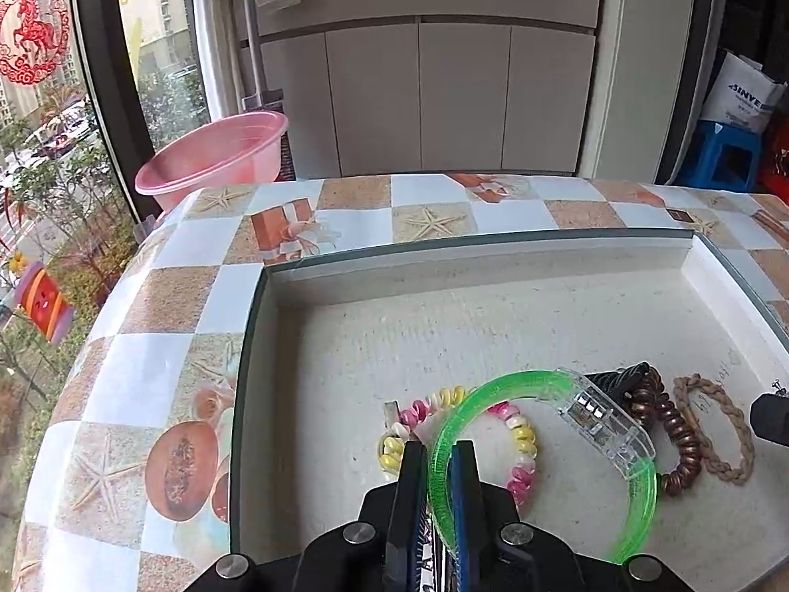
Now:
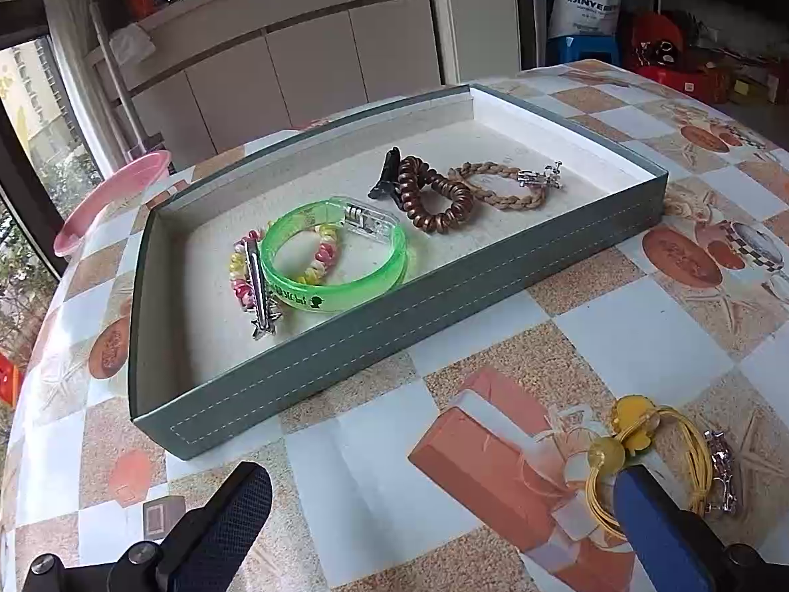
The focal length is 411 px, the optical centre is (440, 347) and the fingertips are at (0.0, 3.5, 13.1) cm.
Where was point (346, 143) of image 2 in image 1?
[540, 261]
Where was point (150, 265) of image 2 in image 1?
[256, 367]
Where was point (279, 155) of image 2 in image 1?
[456, 254]
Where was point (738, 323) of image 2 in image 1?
out of view
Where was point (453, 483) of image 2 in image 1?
out of view
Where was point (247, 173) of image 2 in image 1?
[407, 264]
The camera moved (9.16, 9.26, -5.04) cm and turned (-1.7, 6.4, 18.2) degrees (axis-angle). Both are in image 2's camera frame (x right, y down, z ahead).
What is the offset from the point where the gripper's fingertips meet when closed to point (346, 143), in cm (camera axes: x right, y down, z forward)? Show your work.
Same point in image 1: (540, 261)
Lens distortion: too large to triangulate
Depth by eye ≈ 29.5 cm
Right of the camera ≈ -7.5 cm
Down from the camera ≈ -16.4 cm
From the fingertips = (right, down, depth) - fingertips = (-7.5, -16.4, 29.5) - (0.0, 3.5, 13.1) = (-7.5, -19.9, 16.4) cm
Between the fingers? no
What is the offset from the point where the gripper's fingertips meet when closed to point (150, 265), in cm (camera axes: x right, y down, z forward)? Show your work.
Same point in image 1: (256, 367)
Lens distortion: too large to triangulate
Depth by eye ≈ 21.1 cm
Right of the camera ≈ -18.5 cm
Down from the camera ≈ -5.2 cm
From the fingertips = (right, down, depth) - fingertips = (-18.5, -5.2, 21.1) - (0.0, 3.5, 13.1) = (-18.5, -8.7, 8.0) cm
Between the fingers? no
